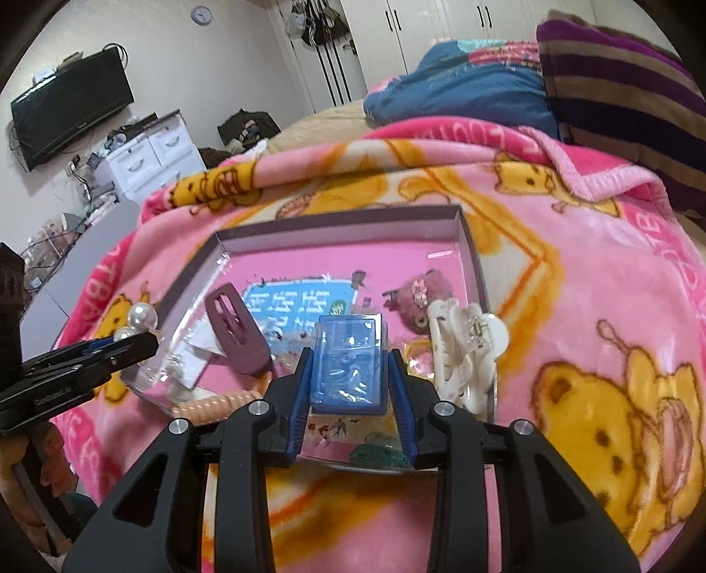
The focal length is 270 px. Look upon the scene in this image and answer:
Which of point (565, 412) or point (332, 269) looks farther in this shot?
point (332, 269)

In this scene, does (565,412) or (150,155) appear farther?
(150,155)

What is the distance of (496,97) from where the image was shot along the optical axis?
328mm

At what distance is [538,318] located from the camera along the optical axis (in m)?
0.175

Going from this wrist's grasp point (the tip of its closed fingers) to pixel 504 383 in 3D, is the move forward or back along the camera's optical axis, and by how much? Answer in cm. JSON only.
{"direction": "forward", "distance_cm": 2.4}

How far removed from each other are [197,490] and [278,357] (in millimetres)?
132

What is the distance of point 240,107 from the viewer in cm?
186.7

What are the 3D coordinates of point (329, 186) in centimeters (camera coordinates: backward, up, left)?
(-41.1, 16.8, 3.5)

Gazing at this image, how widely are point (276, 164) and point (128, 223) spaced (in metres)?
1.027

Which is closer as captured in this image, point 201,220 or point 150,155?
point 201,220

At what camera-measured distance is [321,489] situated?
131 millimetres

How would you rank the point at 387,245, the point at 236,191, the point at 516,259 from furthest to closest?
1. the point at 236,191
2. the point at 387,245
3. the point at 516,259

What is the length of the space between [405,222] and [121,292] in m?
0.479

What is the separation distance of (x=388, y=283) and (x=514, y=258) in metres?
0.126

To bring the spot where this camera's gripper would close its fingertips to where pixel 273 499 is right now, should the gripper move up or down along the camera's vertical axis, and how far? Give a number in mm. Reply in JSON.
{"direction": "down", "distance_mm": 97}

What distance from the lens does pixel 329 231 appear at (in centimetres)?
29.0

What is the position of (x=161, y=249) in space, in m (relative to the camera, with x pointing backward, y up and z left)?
(-0.401, 0.076, 0.347)

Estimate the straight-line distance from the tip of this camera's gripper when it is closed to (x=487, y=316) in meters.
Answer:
0.083

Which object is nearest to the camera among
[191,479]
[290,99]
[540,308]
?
[191,479]

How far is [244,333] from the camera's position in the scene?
0.643ft

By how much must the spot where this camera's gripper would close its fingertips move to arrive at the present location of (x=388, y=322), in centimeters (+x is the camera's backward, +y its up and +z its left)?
(-7.7, 1.2, -2.7)

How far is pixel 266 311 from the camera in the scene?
243 mm

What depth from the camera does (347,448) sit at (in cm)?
14.7

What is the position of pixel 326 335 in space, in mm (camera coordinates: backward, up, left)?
(-115, -19, 11)

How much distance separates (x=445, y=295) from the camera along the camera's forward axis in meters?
0.181

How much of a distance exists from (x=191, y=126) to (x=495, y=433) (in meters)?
2.246

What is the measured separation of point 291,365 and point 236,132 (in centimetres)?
219.3
